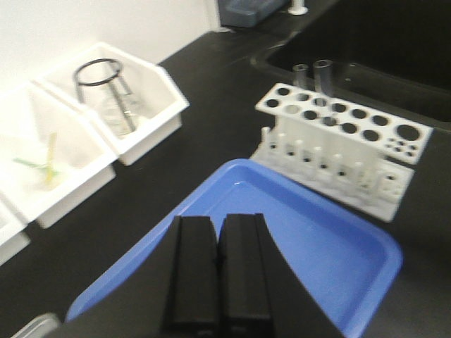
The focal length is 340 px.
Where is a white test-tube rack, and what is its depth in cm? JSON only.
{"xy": [339, 158], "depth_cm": 47.3}
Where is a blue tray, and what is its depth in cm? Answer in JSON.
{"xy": [345, 260], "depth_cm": 43.2}
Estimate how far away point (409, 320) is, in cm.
38.0
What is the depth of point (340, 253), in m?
0.439
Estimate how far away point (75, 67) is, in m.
0.670
